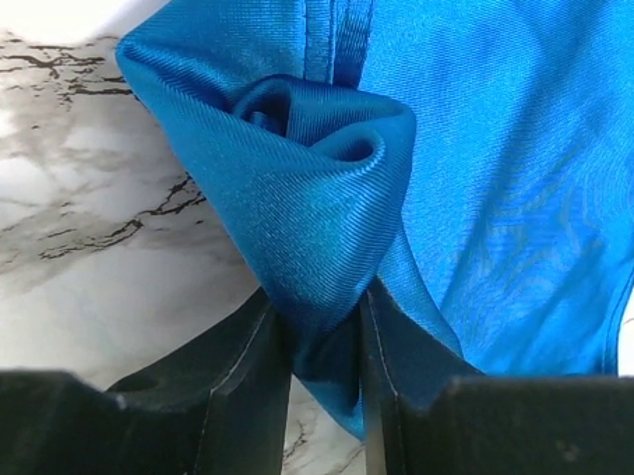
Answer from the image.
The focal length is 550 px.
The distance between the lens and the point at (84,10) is 0.102 metres.
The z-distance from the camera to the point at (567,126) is 0.178 metres.
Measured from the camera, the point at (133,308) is 0.136 metres away.
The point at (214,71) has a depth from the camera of 0.113 metres.
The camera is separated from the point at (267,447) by 0.099 metres.
